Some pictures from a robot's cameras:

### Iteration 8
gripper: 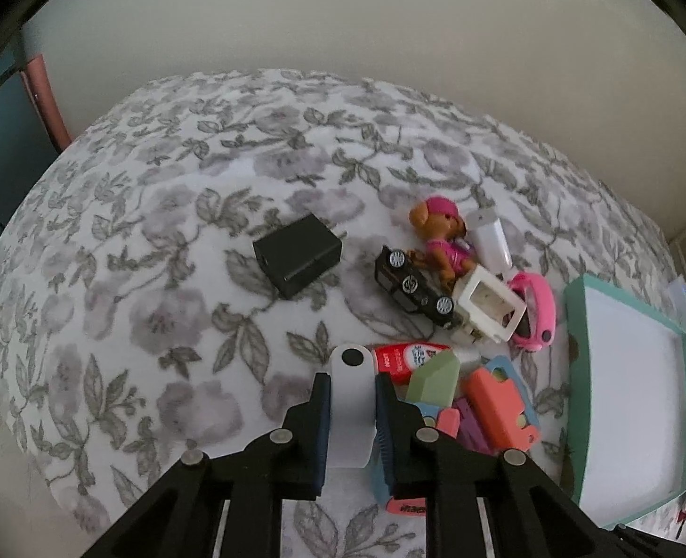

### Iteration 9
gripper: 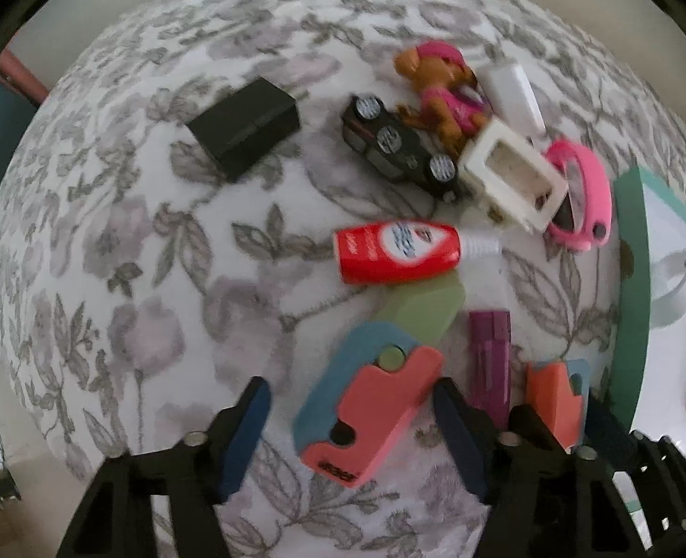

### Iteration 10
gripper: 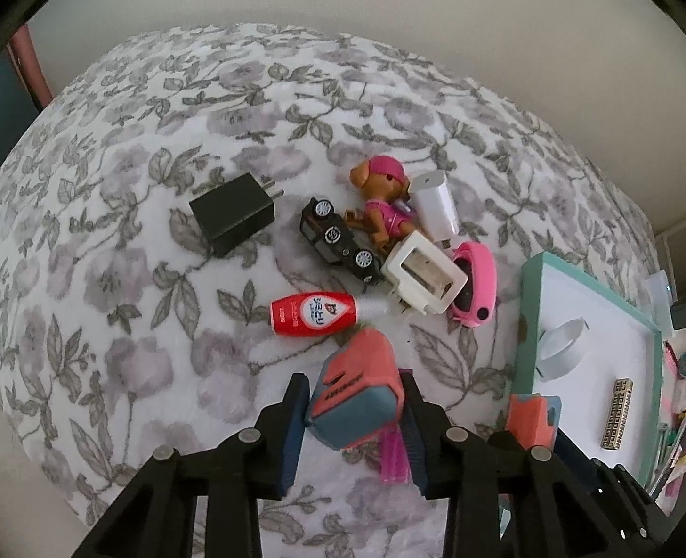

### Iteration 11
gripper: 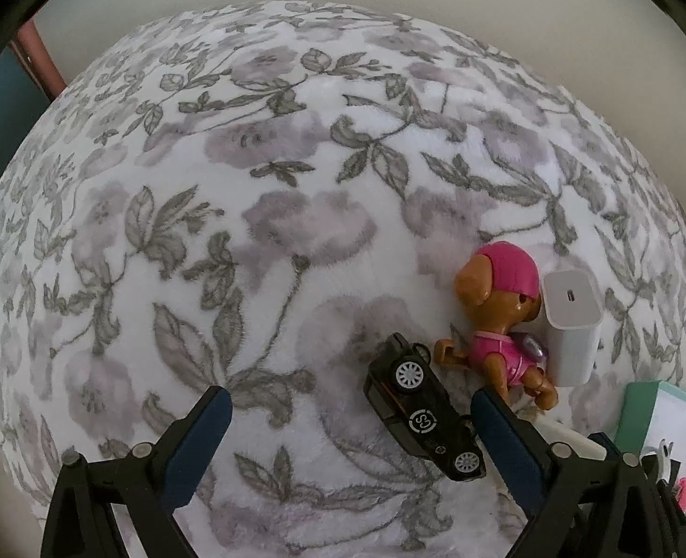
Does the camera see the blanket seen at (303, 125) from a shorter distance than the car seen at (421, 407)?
No.

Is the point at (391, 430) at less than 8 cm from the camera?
No.

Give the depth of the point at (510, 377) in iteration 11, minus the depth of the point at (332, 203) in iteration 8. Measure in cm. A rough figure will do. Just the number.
-15

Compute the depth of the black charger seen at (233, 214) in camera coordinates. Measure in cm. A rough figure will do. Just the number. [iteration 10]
18

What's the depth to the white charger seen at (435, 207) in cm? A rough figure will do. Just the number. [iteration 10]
19

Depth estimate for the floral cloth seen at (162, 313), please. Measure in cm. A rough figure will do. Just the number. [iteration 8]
19

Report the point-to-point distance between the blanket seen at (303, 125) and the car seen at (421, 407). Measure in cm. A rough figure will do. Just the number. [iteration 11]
16

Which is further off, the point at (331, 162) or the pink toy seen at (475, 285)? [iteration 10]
point at (331, 162)

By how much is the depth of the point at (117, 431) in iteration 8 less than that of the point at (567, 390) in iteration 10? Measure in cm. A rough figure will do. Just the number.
5

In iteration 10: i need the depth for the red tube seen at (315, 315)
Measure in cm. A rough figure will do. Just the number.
17

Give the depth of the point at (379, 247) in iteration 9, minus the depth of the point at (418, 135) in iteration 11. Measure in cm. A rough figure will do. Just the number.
-5

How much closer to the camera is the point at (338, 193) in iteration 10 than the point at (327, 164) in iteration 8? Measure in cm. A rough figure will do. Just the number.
5

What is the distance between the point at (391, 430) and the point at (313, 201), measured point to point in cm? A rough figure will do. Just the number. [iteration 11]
12

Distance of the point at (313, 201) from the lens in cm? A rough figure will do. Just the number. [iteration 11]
15

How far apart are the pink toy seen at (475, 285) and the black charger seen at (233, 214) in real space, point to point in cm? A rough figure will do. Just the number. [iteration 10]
16

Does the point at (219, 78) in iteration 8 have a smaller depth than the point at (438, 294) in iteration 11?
No.

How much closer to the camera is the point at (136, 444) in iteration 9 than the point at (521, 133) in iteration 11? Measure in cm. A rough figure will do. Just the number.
4

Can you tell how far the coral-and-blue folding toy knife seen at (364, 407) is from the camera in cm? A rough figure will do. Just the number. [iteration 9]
10

